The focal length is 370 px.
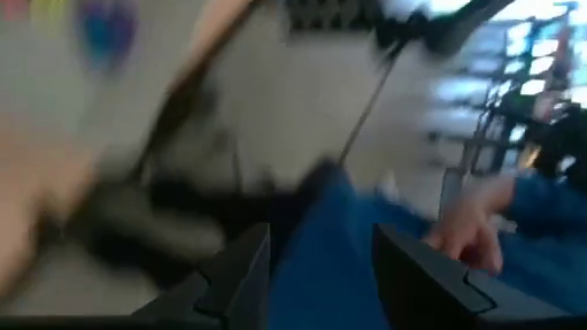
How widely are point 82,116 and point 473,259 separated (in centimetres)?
41.3

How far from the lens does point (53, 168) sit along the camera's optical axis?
0.289 m

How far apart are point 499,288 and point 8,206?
1.042 ft

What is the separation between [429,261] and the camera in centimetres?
7.8

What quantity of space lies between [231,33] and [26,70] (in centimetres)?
21.7

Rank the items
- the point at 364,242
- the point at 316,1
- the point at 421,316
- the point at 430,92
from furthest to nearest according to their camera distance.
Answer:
the point at 430,92 > the point at 316,1 > the point at 364,242 > the point at 421,316

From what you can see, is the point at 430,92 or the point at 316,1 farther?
the point at 430,92

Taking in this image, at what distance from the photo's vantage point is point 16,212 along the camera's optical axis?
0.891ft

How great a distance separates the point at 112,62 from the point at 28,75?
0.064 m

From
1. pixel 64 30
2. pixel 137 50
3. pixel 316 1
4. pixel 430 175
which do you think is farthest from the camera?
pixel 430 175

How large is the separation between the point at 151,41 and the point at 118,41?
26 mm

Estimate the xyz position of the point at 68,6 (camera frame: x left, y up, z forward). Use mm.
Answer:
(172, 121, 282)

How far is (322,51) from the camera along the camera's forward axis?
82.08 inches

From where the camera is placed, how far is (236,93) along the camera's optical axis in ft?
5.302

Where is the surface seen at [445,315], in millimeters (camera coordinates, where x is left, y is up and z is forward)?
(-27, -27, 66)

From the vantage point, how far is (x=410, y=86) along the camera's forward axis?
3132 millimetres

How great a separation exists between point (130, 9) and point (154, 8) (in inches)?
0.94

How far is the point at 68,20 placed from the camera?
28.4cm

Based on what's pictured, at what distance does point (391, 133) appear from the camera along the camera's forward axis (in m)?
2.945

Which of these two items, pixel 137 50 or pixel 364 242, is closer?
pixel 137 50

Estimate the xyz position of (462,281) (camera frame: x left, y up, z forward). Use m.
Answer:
(-0.031, -0.022, 0.068)

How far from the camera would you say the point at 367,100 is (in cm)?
260.2

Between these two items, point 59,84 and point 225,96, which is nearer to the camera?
point 59,84
